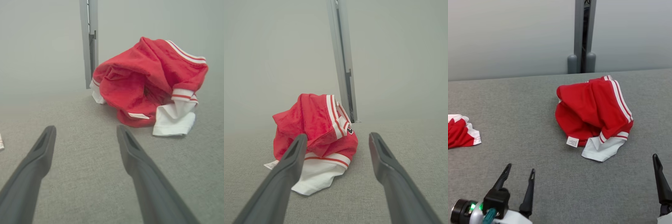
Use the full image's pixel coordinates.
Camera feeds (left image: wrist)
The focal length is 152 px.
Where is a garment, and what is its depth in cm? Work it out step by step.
Pixel: (138, 84)
Edge pixels: (115, 107), (193, 56)
Apparent span = sqrt((193 - 115)^2 + (107 - 56)^2) = 93 px
Real span: about 15.7 cm
Depth = focal length * real span / apparent span = 152 * 15.7 / 93 = 25.7 cm
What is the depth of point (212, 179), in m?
0.186
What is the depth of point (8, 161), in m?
0.224
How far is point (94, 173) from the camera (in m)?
0.200
